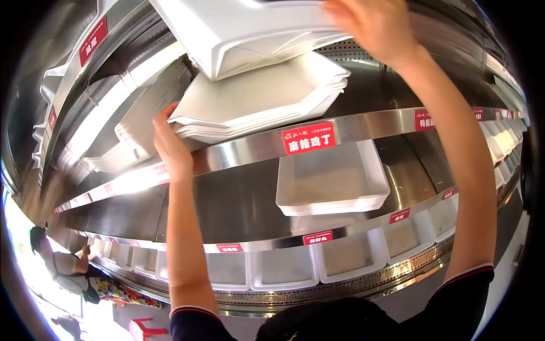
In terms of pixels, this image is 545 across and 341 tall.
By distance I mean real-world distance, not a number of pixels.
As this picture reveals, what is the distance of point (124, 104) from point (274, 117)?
60.5cm

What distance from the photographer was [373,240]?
0.609m

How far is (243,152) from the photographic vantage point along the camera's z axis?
14.181 feet

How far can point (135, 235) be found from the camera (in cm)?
115.8

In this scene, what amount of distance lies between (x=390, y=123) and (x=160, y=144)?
0.487m

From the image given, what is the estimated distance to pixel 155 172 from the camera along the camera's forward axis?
0.312m

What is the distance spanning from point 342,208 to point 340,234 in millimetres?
326

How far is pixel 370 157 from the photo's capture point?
1.320 feet

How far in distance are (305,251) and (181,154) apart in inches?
29.46

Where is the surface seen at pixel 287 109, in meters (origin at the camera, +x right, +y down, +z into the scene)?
(0.028, -0.089, 0.242)

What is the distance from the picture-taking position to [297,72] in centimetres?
36.1

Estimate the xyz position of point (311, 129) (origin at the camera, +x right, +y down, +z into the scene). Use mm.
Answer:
(64, -62, 250)

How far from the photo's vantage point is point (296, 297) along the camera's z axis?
651 millimetres

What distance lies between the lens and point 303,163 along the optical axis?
49.1cm

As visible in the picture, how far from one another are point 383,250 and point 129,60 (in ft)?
4.299

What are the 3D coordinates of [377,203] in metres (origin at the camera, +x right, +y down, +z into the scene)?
(0.261, 0.076, 0.353)

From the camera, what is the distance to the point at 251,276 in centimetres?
64.0
